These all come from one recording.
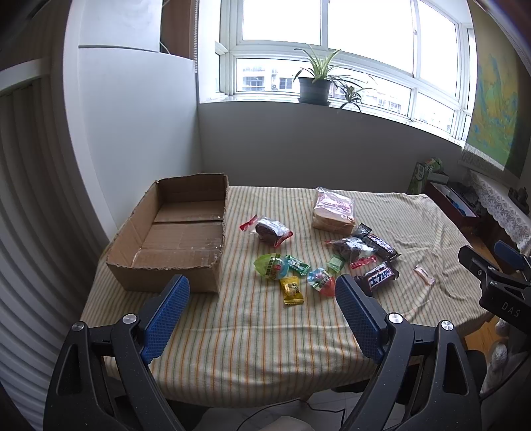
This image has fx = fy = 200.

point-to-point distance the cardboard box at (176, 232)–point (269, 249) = 17.5 cm
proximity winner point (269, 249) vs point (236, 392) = point (236, 392)
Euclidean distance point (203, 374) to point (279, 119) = 84.6 cm
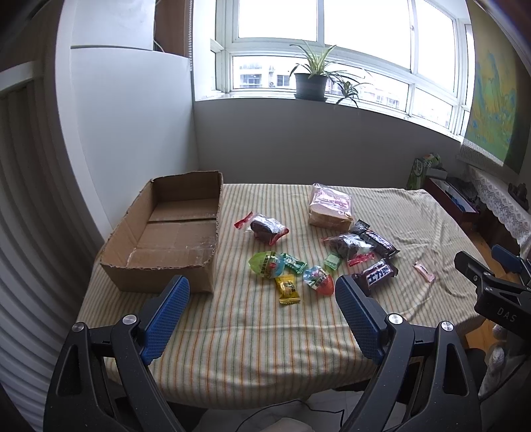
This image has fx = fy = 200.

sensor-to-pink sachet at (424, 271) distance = 26.1 cm
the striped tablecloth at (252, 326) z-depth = 21.9 cm
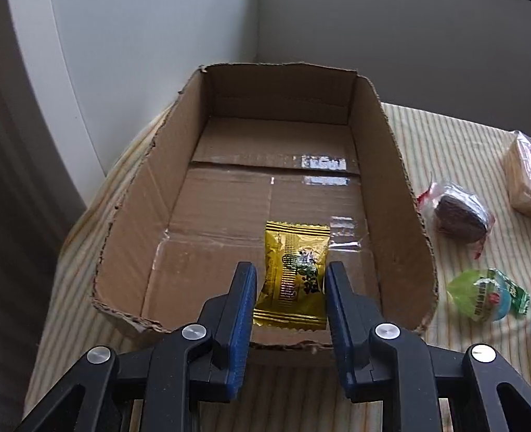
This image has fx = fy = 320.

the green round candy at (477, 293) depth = 17.9 cm
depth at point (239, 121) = 31.9 cm
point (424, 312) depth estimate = 13.6 cm
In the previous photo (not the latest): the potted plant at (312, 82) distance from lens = 67.0 cm
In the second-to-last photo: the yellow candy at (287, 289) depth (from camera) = 25.2 cm
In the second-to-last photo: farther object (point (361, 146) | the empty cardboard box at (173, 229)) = point (361, 146)
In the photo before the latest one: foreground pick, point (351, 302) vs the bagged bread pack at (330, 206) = point (351, 302)
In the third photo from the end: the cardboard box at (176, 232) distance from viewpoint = 35.5 cm
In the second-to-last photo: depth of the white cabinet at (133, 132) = 37.2 cm
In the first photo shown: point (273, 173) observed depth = 90.9 cm
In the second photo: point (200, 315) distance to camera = 22.6 cm
